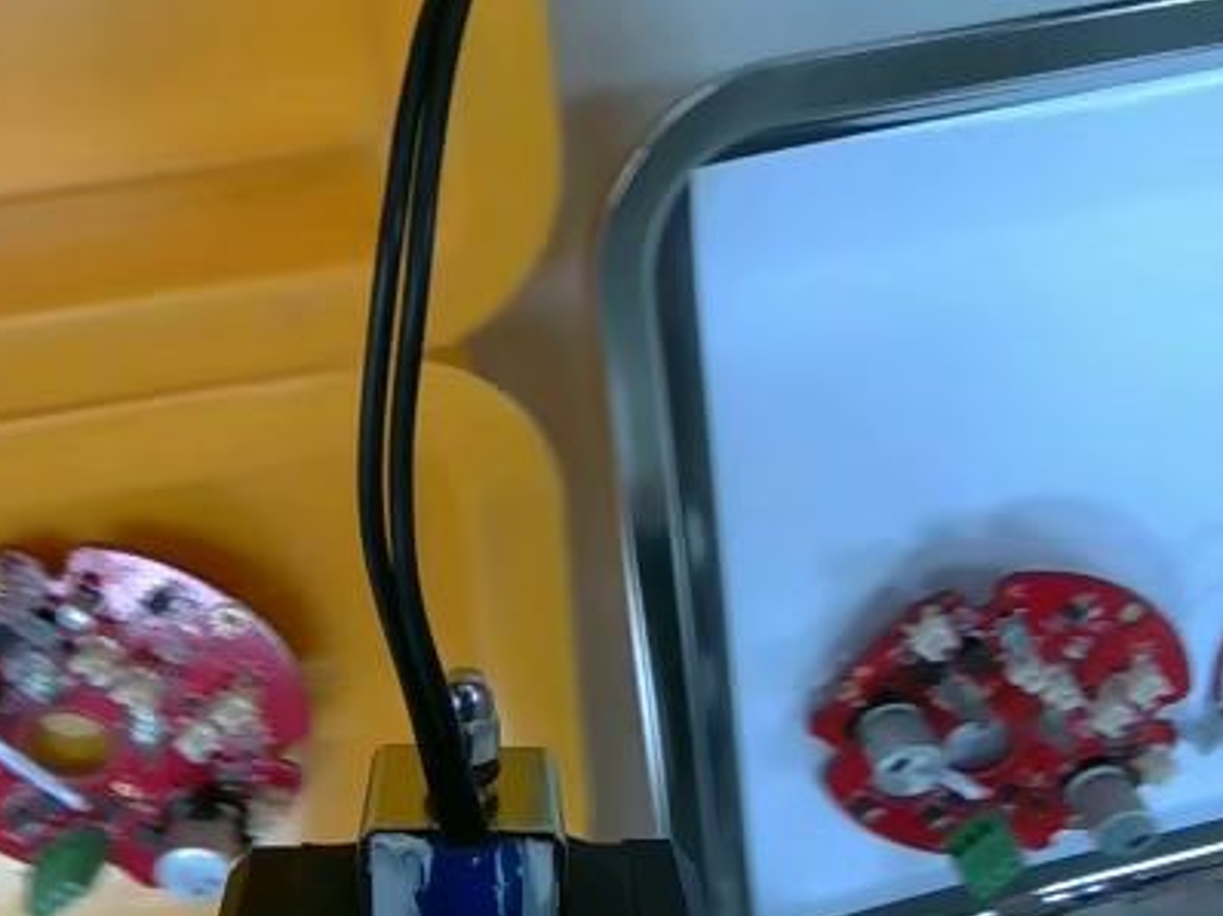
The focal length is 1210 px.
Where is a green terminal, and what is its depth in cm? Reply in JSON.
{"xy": [69, 865], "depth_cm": 26.4}
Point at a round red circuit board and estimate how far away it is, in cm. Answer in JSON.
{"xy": [7, 699], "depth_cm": 25.4}
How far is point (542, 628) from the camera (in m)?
0.20
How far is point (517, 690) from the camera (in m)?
0.20
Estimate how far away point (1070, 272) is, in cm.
26.7
